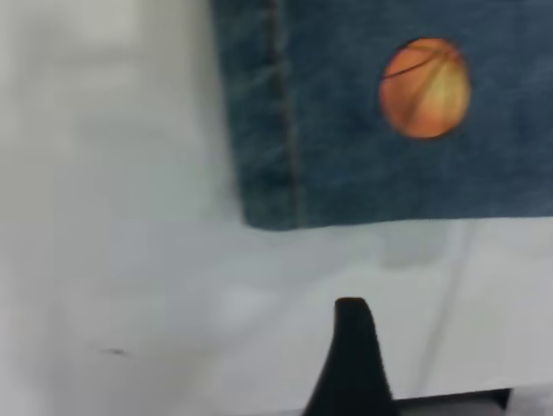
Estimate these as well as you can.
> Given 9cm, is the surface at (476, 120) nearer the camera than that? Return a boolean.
False
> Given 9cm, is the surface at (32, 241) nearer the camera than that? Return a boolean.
False
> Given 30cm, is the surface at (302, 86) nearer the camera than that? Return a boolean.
True
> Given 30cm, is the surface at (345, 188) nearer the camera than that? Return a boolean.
True
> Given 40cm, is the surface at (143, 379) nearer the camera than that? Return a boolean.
True
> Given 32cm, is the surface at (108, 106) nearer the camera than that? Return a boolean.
True
